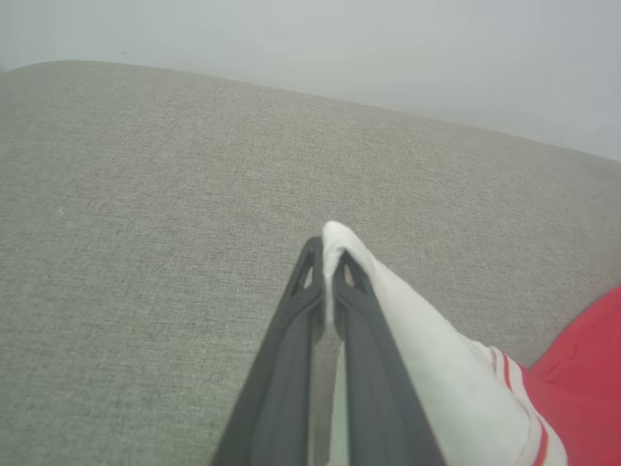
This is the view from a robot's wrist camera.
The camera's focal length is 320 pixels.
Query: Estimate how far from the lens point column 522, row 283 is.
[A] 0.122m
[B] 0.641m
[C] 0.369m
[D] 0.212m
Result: [D]
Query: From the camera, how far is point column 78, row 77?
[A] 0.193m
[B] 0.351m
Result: [B]
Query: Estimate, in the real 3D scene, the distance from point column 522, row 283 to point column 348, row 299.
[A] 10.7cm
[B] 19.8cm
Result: [B]
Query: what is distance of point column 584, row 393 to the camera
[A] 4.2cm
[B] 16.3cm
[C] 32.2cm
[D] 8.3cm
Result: [B]
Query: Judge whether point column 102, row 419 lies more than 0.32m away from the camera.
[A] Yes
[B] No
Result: [B]
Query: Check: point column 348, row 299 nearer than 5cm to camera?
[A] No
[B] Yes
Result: [A]
